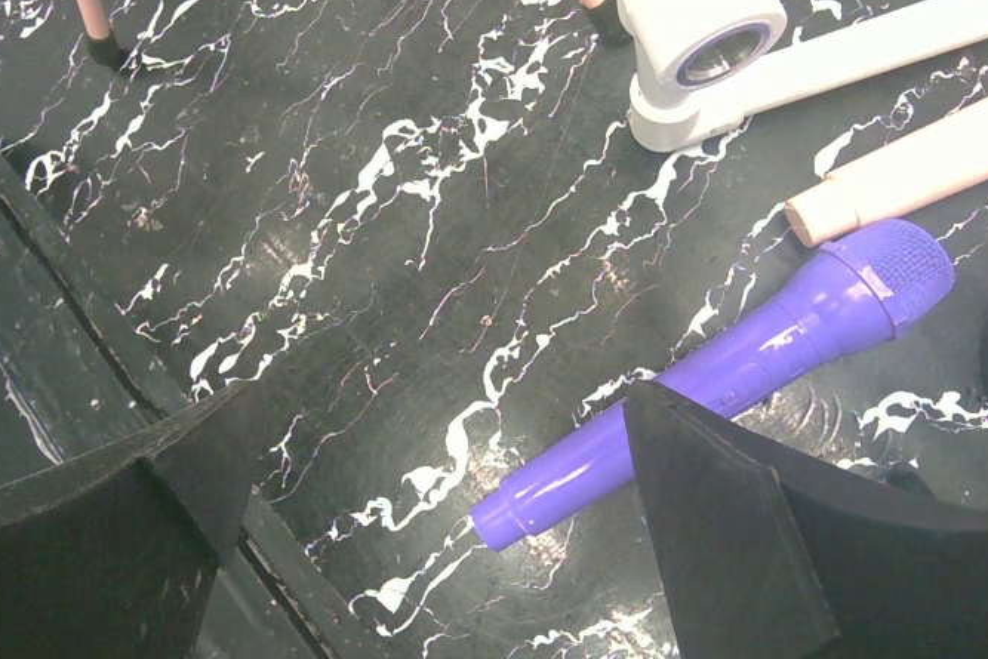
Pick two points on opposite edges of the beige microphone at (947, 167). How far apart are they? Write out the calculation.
Real size ≈ 3.2 cm
Endpoints: (927, 125), (958, 191)
Size in the image = sqrt((958 - 927)^2 + (191 - 125)^2) = 73 px
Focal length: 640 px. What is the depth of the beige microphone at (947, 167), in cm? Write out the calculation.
Distance from the camera = focal length * real size / size in the image = 640 * 3.2 / 73 = 28.1 cm
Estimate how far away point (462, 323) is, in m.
0.350
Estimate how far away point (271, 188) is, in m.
0.396
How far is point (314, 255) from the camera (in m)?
0.381
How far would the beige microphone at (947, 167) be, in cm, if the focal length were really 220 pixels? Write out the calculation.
Distance from the camera = focal length * real size / size in the image = 220 * 3.2 / 73 = 9.6 cm
